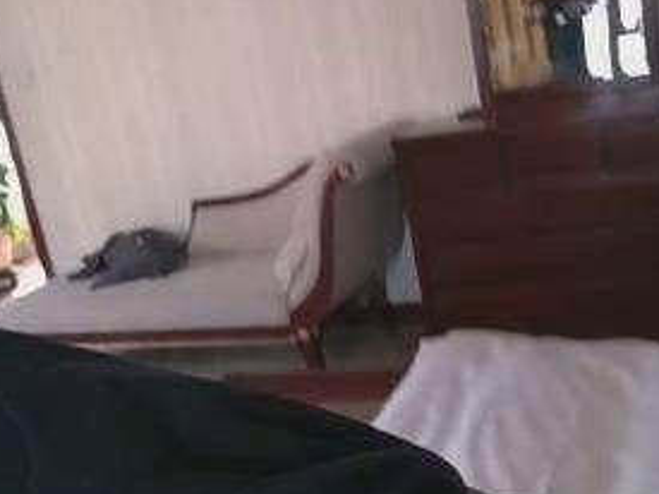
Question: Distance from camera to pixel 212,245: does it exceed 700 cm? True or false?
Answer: false

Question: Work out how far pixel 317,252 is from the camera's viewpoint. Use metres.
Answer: 3.357

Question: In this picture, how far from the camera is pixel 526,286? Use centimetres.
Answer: 333.2

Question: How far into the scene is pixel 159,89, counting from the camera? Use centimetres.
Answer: 429.4

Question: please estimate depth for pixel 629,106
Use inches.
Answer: 121.5

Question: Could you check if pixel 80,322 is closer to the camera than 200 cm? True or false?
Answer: false

